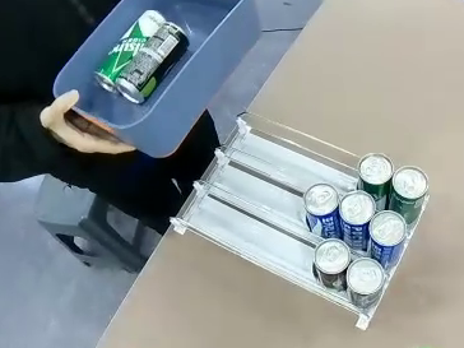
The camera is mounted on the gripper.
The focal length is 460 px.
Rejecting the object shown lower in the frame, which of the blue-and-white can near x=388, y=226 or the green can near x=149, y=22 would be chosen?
The green can.

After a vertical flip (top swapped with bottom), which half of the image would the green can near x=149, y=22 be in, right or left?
Left.

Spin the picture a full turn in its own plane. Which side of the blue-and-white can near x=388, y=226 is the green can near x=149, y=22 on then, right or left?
Left.

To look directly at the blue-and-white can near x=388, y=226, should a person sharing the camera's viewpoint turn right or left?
Right.

